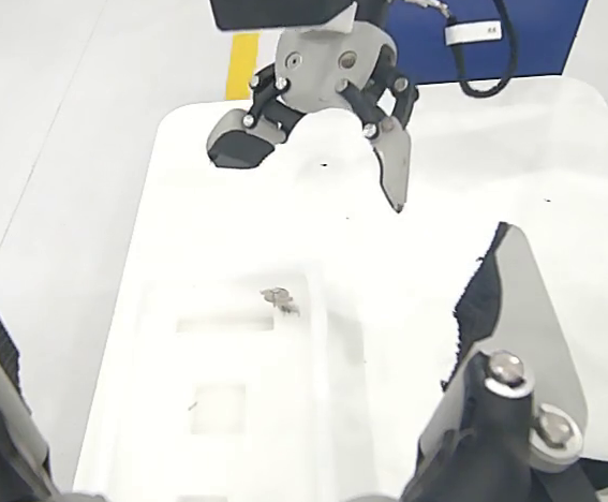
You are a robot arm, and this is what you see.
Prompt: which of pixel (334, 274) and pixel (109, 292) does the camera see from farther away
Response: pixel (109, 292)

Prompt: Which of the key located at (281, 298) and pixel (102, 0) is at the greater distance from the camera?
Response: pixel (102, 0)

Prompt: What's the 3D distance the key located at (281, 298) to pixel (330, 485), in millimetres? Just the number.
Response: 166

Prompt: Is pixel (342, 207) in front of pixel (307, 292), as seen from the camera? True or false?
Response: False.

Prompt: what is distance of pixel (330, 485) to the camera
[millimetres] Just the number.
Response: 446

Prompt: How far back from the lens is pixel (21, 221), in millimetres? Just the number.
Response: 1414

